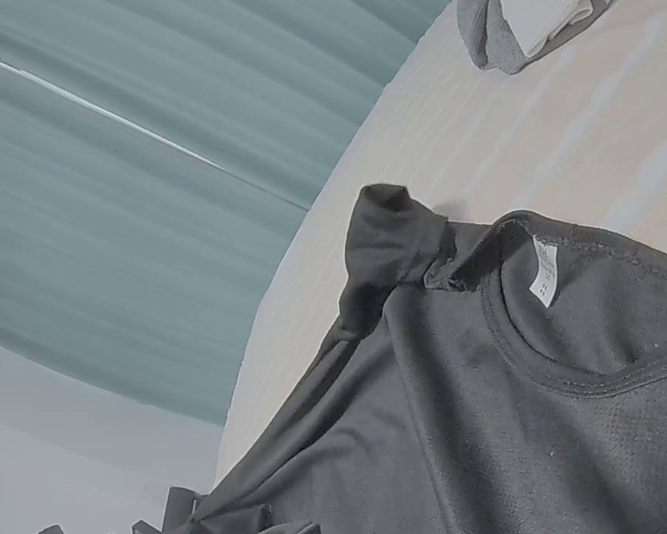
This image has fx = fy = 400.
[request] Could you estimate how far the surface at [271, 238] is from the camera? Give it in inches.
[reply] 73.2
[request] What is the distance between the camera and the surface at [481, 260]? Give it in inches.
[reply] 8.5
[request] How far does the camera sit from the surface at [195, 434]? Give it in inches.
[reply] 98.5
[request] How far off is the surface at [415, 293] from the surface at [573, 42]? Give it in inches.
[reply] 8.9
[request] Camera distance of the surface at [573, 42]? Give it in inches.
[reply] 9.7
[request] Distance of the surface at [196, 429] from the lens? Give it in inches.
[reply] 99.8
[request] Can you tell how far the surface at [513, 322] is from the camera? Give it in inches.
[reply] 6.8
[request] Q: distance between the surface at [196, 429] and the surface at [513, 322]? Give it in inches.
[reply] 108.2
